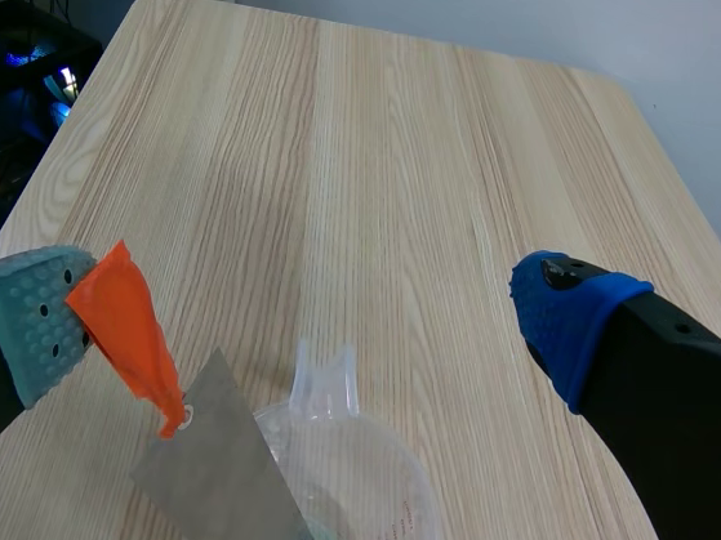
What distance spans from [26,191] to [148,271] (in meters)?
0.115

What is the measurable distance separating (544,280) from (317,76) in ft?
1.546

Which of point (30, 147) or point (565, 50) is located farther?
point (30, 147)

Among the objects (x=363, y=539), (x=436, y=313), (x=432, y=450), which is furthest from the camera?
(x=436, y=313)

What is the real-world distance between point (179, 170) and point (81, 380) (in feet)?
0.600

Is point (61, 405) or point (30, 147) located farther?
point (30, 147)

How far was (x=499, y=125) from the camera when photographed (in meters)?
0.525

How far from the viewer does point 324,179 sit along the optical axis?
0.424 meters

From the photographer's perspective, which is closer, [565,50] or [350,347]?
[350,347]

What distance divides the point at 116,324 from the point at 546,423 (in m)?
0.293

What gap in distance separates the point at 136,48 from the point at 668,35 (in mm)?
595

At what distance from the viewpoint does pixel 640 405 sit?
0.078 metres

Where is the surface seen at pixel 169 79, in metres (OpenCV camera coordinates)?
(-0.179, -0.179, 0.464)

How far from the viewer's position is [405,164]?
0.458 metres

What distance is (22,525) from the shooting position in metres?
0.238

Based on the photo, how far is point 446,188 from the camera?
0.449 metres

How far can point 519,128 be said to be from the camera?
0.530 meters

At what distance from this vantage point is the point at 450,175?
18.10 inches

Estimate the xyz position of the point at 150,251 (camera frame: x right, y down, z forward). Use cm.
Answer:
(-14.5, -1.3, 34.6)

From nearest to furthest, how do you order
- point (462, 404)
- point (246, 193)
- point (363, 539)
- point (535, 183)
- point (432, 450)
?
point (363, 539), point (432, 450), point (462, 404), point (246, 193), point (535, 183)

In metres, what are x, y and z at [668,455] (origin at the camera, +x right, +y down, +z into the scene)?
(0.044, 0.027, 0.073)

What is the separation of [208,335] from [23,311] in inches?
8.94

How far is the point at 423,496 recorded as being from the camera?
205 millimetres
